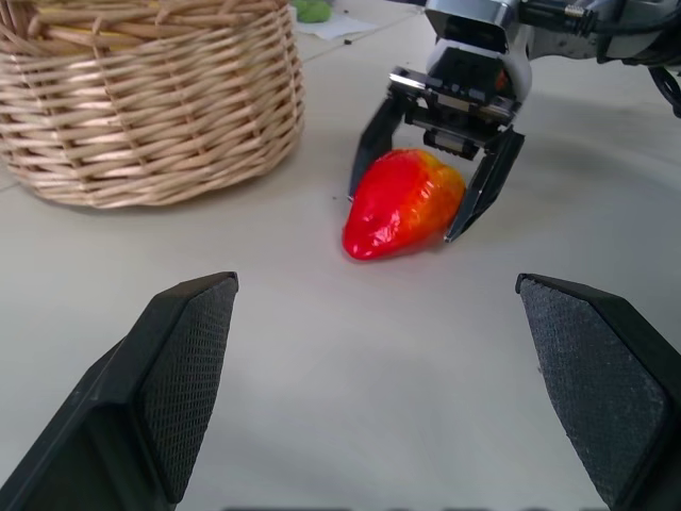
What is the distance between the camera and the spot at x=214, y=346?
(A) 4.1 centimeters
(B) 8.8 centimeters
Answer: B
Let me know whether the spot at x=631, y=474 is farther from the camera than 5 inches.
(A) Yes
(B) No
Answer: B
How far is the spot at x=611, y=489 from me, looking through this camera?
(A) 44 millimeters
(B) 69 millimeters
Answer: B
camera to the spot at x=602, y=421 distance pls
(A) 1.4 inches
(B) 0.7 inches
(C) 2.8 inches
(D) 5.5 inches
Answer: C
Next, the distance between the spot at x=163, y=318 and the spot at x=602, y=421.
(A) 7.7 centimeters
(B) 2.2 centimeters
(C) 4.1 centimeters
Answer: A
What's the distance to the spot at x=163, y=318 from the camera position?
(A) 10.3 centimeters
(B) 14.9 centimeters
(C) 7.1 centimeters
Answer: C
